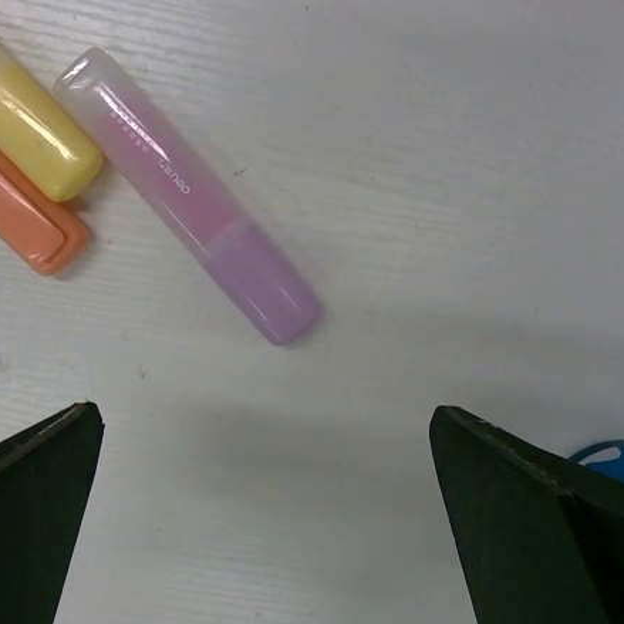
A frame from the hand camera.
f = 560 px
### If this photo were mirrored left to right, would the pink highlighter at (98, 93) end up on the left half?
no

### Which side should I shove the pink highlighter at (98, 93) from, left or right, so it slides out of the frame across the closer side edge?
right

